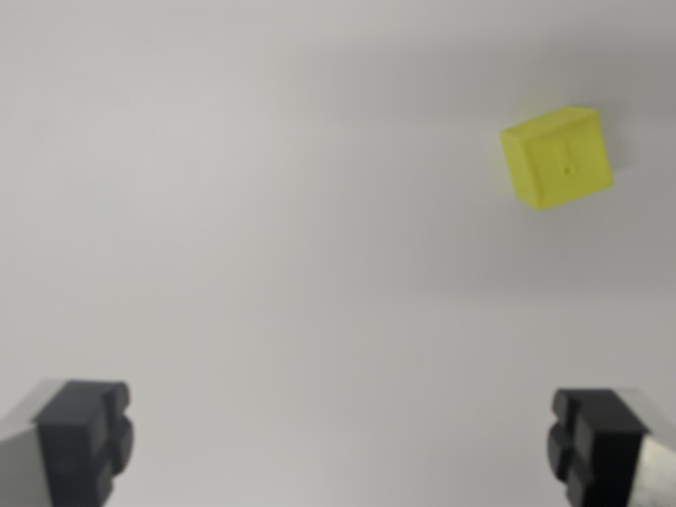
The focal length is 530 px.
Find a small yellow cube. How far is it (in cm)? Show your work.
Location: (557, 156)
Edge pixels: (545, 113), (569, 199)
Size in the image = sqrt((569 - 545)**2 + (199 - 113)**2) = 89 px
Physical size ~ 6.7 cm
Depth = focal length * physical size / size in the image = 530 * 6.7 / 89 = 39.9 cm
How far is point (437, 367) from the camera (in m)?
0.47
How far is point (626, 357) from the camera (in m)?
0.47
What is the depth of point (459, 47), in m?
0.40
